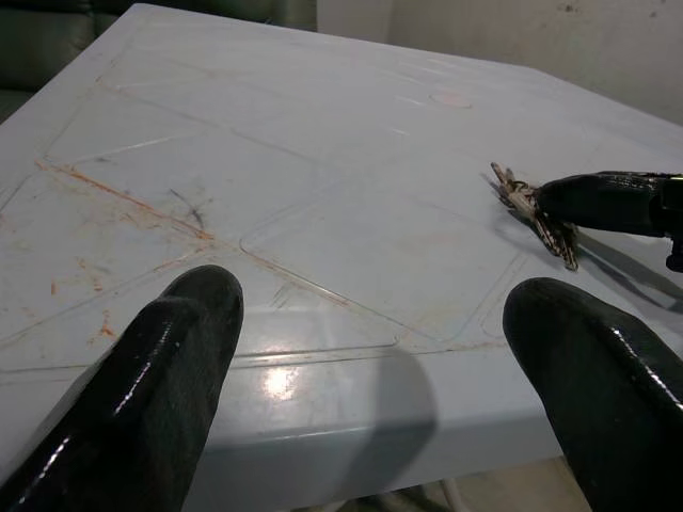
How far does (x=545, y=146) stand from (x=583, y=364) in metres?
0.372

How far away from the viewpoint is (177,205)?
211 millimetres

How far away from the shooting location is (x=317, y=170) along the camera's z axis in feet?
0.890

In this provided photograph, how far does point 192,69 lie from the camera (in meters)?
0.417

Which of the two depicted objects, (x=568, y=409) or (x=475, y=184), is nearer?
(x=568, y=409)

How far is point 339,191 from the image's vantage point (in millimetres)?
251

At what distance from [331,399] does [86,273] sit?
0.344 feet

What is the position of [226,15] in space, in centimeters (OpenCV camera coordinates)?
(-31.5, -65.1, 114.0)

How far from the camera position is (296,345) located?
151 millimetres

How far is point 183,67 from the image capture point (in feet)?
1.361

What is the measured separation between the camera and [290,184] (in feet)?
0.817

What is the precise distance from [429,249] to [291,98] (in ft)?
0.788

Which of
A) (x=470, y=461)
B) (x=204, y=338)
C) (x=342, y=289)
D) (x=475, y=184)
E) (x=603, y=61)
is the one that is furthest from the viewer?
(x=603, y=61)

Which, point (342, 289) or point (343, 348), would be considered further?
point (342, 289)

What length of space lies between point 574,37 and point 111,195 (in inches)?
38.54

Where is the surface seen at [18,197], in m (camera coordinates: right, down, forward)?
(-0.149, -0.027, 0.194)

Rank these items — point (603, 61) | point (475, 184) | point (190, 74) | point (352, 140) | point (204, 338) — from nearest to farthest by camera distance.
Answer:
point (204, 338) < point (475, 184) < point (352, 140) < point (190, 74) < point (603, 61)

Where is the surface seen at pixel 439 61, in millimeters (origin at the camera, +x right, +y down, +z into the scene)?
(163, -336, 728)

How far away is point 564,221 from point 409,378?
0.152m

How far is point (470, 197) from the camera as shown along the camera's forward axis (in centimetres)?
27.2

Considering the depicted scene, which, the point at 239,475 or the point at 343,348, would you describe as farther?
the point at 343,348

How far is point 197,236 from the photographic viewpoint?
19.3 cm

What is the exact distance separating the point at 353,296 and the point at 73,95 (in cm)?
27.5
